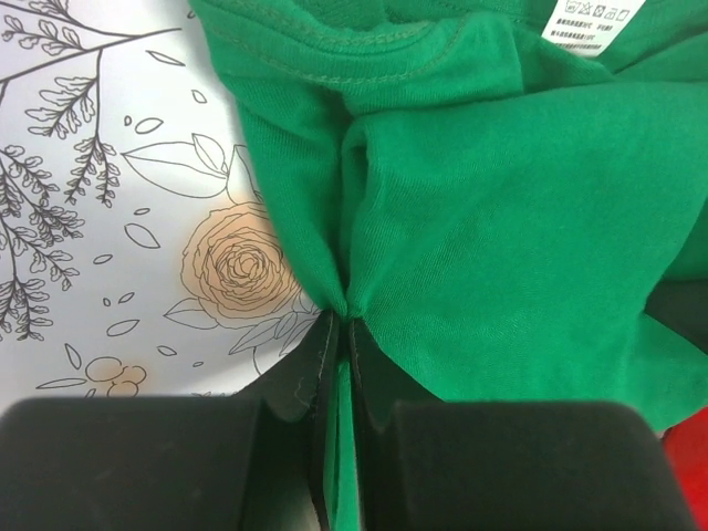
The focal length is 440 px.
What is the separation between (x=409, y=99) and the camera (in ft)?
0.348

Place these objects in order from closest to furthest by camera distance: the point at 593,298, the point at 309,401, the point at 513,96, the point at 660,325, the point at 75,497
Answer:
the point at 75,497 < the point at 309,401 < the point at 513,96 < the point at 593,298 < the point at 660,325

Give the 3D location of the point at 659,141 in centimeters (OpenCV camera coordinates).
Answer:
(9.3, -3.8, 12.7)

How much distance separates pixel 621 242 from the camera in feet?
0.491

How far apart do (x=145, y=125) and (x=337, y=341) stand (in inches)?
2.81

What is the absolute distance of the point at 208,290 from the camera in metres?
0.128

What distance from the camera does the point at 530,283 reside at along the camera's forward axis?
14.9 centimetres

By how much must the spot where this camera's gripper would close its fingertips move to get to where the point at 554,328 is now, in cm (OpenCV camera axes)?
(8.2, 0.5, 1.7)

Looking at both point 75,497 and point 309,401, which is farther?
point 309,401

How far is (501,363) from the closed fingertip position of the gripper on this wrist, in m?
0.066

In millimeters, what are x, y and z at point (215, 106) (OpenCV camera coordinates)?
(-33, -41, 109)

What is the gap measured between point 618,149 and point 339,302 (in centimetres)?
9.3

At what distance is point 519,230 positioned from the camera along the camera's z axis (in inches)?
5.33

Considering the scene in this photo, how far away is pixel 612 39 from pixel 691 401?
19.1 cm

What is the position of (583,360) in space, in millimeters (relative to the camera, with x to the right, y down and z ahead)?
(101, 39, 183)

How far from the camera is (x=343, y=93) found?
101mm

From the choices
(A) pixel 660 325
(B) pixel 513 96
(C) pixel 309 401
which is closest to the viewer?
(C) pixel 309 401

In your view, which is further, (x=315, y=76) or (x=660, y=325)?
(x=660, y=325)

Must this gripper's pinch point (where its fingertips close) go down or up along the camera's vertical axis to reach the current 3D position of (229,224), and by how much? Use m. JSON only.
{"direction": "up", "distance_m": 0.031}

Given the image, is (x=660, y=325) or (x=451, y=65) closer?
(x=451, y=65)

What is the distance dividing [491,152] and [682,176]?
0.239 feet

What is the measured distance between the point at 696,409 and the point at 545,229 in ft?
0.564

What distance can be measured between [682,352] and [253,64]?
0.227 m

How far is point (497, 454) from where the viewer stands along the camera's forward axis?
0.100 ft

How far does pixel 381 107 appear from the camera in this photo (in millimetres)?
106

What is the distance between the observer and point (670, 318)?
18.4 centimetres

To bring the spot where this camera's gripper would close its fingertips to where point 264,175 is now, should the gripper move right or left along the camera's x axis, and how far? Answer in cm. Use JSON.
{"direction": "left", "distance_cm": 2.0}
